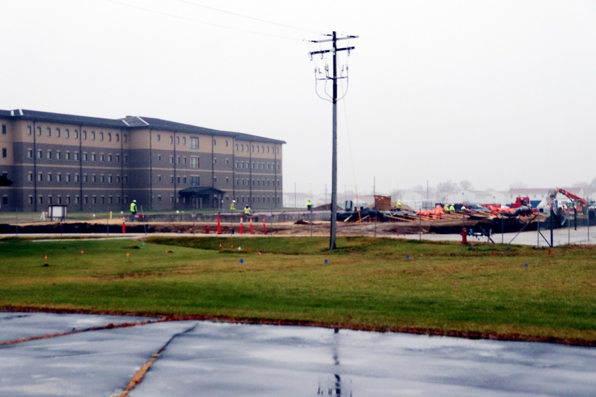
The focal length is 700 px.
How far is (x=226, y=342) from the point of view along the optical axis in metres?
11.7

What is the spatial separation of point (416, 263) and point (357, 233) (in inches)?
934

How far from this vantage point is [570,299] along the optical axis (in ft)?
52.4

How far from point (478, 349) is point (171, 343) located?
194 inches

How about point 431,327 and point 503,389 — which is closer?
point 503,389

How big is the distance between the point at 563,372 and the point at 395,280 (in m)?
11.4

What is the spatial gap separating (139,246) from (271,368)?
1207 inches

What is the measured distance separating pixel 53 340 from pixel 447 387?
686cm

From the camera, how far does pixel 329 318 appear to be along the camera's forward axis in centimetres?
1406

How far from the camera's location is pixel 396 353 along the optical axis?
10.7m

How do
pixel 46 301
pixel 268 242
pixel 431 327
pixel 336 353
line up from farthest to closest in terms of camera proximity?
pixel 268 242, pixel 46 301, pixel 431 327, pixel 336 353

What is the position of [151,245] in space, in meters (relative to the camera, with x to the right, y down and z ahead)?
(-8.45, 2.71, 40.53)

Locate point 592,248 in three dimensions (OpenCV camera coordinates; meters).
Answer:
(13.60, 2.32, 32.59)

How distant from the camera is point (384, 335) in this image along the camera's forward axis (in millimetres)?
12195

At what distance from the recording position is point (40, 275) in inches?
978

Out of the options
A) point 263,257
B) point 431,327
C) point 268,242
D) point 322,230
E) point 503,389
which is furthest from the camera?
point 322,230

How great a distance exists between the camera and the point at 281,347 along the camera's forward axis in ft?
37.0

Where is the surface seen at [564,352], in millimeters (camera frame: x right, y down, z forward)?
(4041, 2335, 10703)

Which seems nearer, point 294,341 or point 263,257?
point 294,341

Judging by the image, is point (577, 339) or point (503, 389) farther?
point (577, 339)

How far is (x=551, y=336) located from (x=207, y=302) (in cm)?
810

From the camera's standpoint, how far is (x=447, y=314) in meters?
14.4

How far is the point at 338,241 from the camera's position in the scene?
132ft
